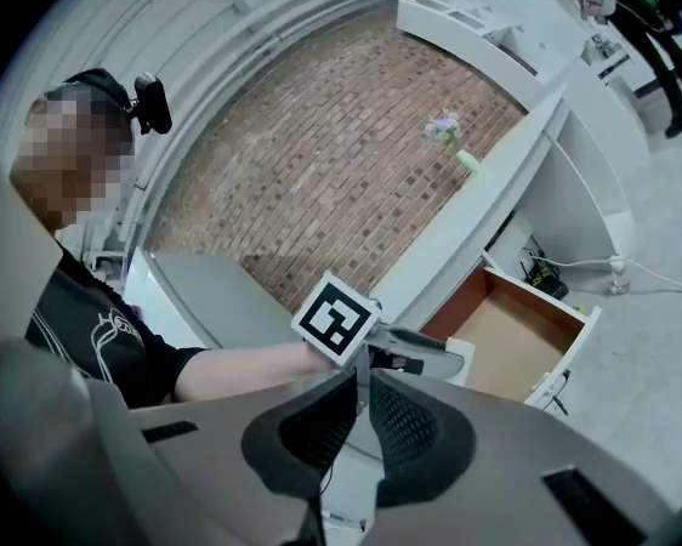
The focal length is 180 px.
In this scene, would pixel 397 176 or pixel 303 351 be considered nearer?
pixel 303 351

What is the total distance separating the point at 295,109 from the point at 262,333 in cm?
142.1

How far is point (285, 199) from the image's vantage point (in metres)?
1.085

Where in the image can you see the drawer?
(578, 328)

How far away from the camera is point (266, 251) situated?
1.134 metres

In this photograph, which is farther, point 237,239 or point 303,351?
point 237,239

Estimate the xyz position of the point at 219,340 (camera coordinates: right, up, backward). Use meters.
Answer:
(-0.416, -0.225, -0.548)

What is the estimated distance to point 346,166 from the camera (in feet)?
3.327

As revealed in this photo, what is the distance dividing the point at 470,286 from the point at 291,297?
3.194 ft

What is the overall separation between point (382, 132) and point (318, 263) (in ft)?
3.008

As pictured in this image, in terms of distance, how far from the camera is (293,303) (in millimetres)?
1138

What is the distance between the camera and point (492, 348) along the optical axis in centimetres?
38.3

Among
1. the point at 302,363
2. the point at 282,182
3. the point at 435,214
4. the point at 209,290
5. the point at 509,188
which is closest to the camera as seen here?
the point at 302,363

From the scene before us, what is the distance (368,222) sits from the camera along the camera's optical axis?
40.37 inches

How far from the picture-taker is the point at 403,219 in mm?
993

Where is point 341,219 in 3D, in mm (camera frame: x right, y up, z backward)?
(1, 315, -1046)

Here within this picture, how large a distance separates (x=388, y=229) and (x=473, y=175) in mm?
567

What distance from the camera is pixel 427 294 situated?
0.421 meters
